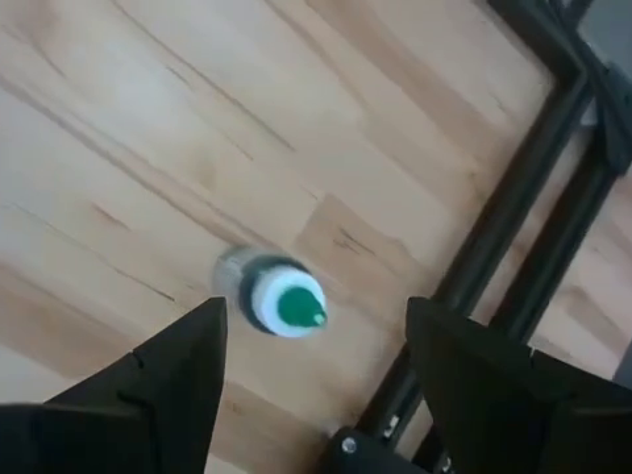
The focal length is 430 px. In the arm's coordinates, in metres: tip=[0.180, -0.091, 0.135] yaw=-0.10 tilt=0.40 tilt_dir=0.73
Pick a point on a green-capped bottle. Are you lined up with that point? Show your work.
Green-capped bottle: at (286, 302)
Going straight down, the gripper lands at: (223, 251)
Offset right in the picture ≈ 0.017 m
Offset up in the picture ≈ -0.015 m
Picture right, in the arm's axes = (cos(yaw), sin(yaw)) = (cos(-0.10), sin(-0.10)) = (0.995, -0.100)
Picture up, in the arm's axes = (-sin(yaw), cos(yaw)) = (0.100, 0.995)
Move = offset right · picture right + offset up · picture up = 0.017 · (0.995, -0.100) + (-0.015) · (0.100, 0.995) = (0.015, -0.017) m
Goal = tip + move = (0.180, -0.091) + (0.015, -0.017) = (0.195, -0.108) m
Distance to move = √(0.015² + (-0.017)²) = 0.023 m
Lined up (within 0.02 m)? 0.023 ≥ 0.02, so no
